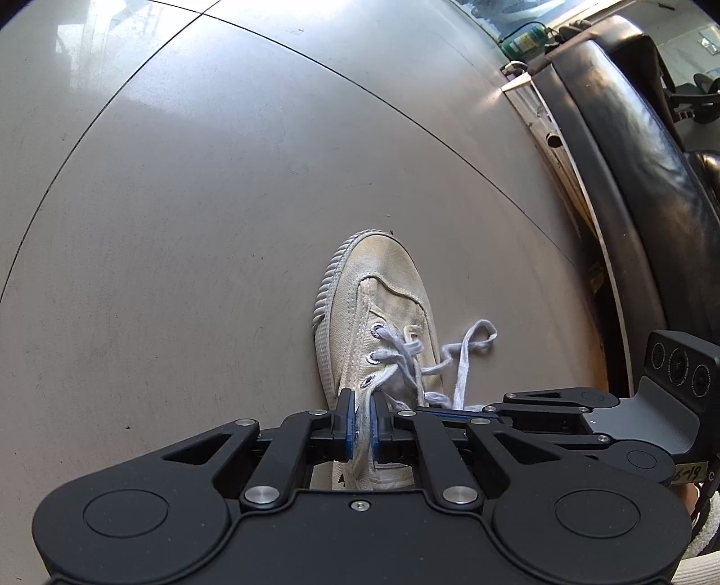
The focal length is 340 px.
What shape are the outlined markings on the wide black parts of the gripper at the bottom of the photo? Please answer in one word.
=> Round
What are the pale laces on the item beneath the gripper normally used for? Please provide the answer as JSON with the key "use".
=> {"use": "fastening a shoe securely on the foot"}
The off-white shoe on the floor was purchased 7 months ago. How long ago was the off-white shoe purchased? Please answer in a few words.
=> 7 months ago
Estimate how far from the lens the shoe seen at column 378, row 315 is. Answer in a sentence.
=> The depth is 0.212 meters.
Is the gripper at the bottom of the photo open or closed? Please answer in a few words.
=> Nearly closed, with a narrow gap
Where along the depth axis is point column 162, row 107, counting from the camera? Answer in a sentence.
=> The depth is 0.186 meters.
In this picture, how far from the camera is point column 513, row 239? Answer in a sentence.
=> It's 0.461 meters away.
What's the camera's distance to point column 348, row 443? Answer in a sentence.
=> It's roughly 0.100 meters from the lens.
